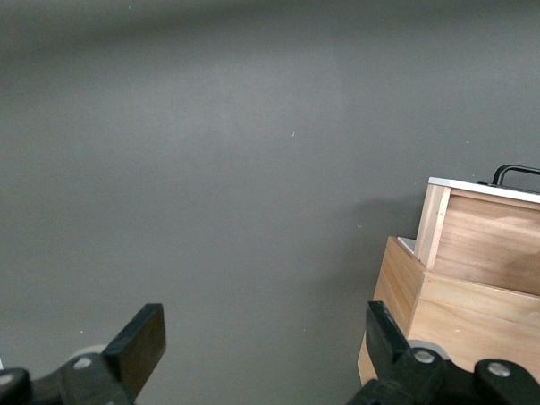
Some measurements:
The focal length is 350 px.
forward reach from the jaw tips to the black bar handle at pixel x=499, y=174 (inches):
12.0
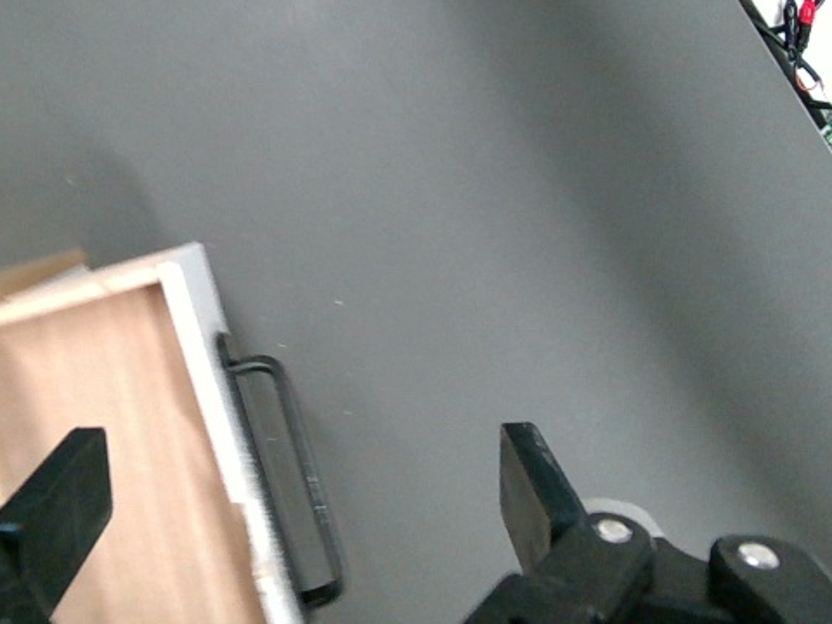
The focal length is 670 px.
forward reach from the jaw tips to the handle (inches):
9.6
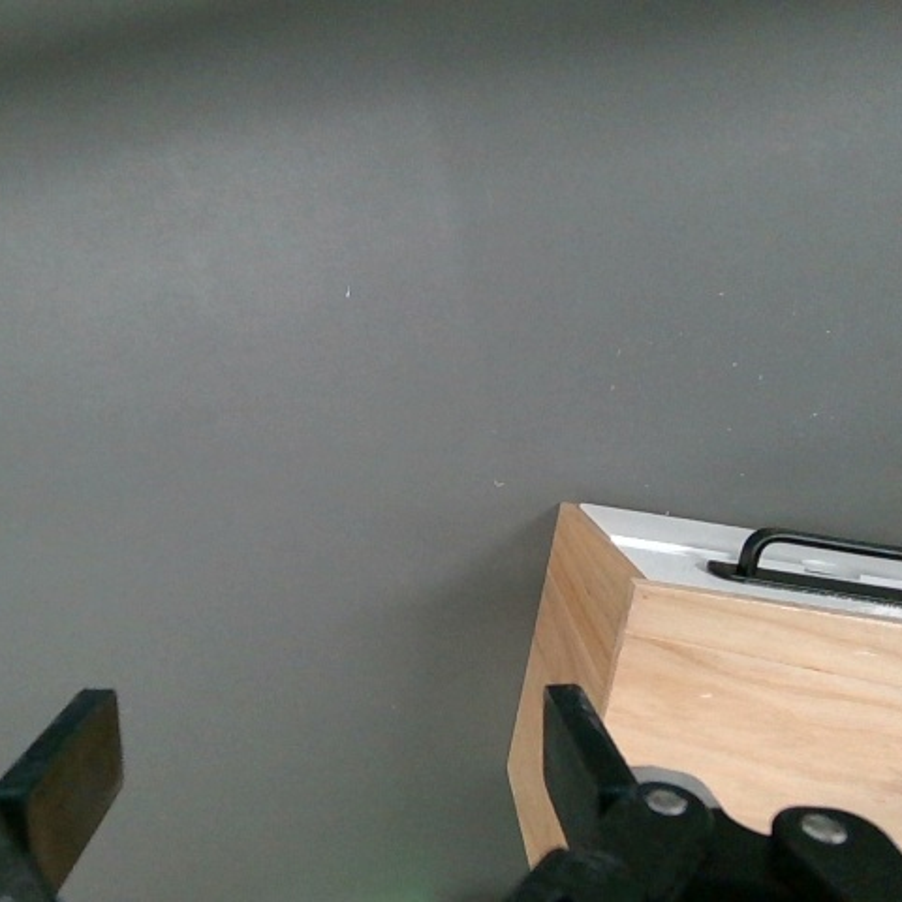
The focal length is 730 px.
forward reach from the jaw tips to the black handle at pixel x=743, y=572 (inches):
11.7
